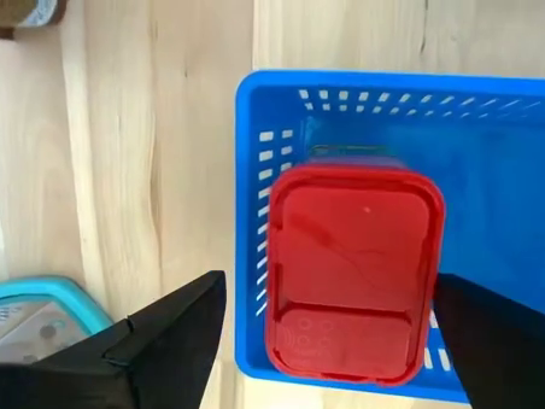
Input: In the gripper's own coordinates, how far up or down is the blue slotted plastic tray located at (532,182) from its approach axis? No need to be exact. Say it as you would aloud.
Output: up: twelve millimetres
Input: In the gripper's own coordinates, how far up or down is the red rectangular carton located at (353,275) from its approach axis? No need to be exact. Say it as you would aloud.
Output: up: five millimetres
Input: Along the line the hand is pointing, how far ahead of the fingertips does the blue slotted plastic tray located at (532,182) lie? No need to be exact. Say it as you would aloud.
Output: seventy-two millimetres
